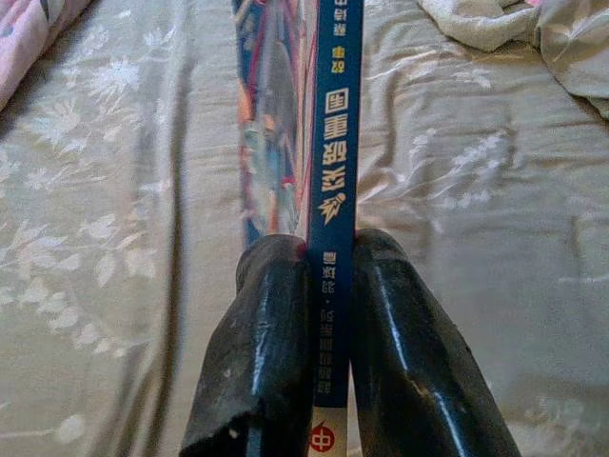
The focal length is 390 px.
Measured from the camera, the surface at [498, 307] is 322 mm away.
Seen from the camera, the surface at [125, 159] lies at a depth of 448 mm.
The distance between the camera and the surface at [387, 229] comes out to 371 mm.
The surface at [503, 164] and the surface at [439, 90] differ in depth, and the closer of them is the surface at [503, 164].
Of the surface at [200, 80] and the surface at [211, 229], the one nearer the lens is the surface at [211, 229].
